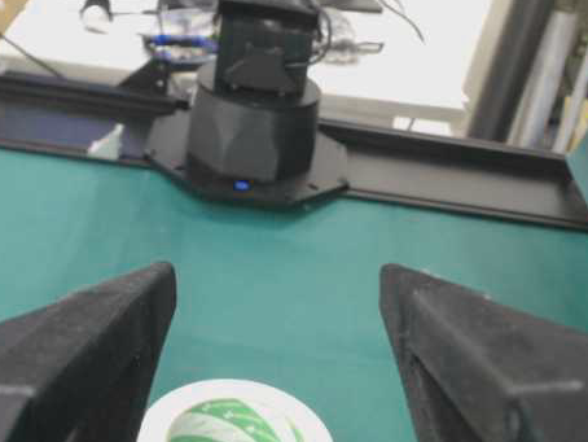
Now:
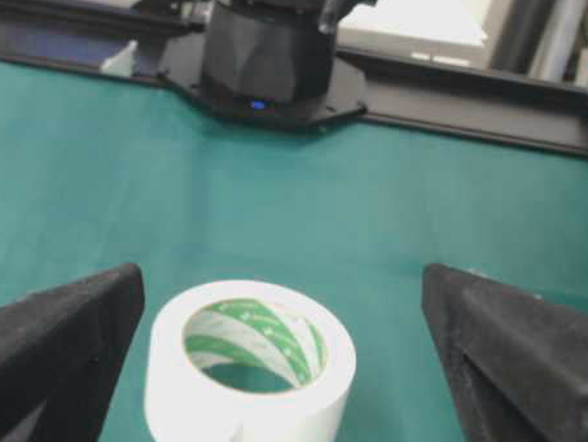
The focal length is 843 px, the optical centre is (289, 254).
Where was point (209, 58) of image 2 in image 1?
[193, 140]
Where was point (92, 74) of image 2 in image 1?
[81, 157]
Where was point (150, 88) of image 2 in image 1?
[137, 170]
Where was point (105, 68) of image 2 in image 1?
[93, 151]
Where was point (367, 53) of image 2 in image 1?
[347, 125]
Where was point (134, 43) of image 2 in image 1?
[120, 126]
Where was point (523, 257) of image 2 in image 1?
hidden
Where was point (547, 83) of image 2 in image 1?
[525, 150]
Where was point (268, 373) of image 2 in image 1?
out of view
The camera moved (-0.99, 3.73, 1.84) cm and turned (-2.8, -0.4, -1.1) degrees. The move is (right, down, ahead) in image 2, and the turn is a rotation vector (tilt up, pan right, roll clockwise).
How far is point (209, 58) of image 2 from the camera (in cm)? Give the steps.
Match in image 1: (193, 140)
Lens distortion: small
Corrected for the turn = (193, 140) rotated by (2.8, 0.4, 1.1) degrees = (201, 96)
Disparity in y = 96 − 58 = 38 px
Pixels from centre = 96 − 254 = -158 px
Depth = (focal length × move down − pixels from centre × move ahead) ÷ disparity = (843 × 3.73 − (-158) × 1.84) ÷ 38 = (3144.39 − (-290.72)) ÷ 38 = 3435.11 ÷ 38 = 90.4 cm
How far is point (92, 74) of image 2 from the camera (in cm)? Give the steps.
Match in image 1: (81, 157)
Lens distortion: small
Corrected for the turn = (81, 157) rotated by (2.8, 0.4, 1.1) degrees = (88, 111)
Disparity in y = 111 − 74 = 37 px
Pixels from centre = 111 − 254 = -143 px
Depth = (focal length × move down − pixels from centre × move ahead) ÷ disparity = (843 × 3.73 − (-143) × 1.84) ÷ 37 = (3144.39 − (-263.12)) ÷ 37 = 3407.51 ÷ 37 = 92.1 cm
